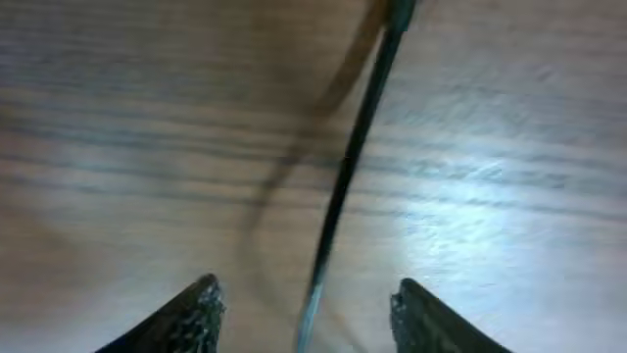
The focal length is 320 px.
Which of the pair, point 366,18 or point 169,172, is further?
point 169,172

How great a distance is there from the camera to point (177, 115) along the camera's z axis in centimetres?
10.1

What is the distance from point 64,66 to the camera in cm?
9.3

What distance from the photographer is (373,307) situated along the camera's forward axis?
155 millimetres

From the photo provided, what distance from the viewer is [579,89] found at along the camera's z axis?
0.092 metres

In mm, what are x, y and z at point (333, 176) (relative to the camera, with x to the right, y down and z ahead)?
(8, 0, 112)

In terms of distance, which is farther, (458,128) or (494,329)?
(494,329)

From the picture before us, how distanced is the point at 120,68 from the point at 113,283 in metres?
0.108

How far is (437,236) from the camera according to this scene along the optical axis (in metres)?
0.127

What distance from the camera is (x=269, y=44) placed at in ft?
0.289

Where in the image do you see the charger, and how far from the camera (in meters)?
(348, 167), 0.104 meters

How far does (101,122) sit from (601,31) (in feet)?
0.485

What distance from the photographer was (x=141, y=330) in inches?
2.39

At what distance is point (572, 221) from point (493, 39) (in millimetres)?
82

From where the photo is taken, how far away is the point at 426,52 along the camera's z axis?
88mm

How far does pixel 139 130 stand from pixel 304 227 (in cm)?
6.8

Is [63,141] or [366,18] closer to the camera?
[366,18]

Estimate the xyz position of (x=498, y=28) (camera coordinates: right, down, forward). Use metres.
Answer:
(0.050, -0.039, 0.084)
